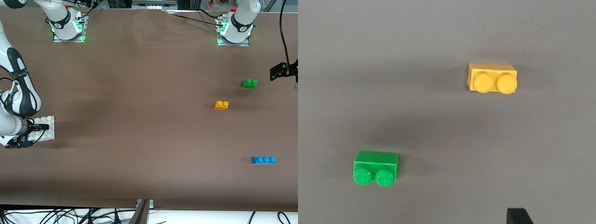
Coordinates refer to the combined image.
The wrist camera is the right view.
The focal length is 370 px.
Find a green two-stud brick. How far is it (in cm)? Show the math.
Pixel: (374, 170)
Endpoints: (353, 167), (398, 170)
Size in the image = √((398 − 353)² + (170 − 167)²) = 45 px
Real size ≈ 6.5 cm
Distance = focal length × real size ÷ size in the image = 370 × 6.5 ÷ 45 = 53.4 cm
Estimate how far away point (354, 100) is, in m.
0.55
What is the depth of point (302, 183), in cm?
57.8
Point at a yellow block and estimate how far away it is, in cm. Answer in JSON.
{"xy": [493, 78], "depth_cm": 49.2}
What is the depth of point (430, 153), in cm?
56.5
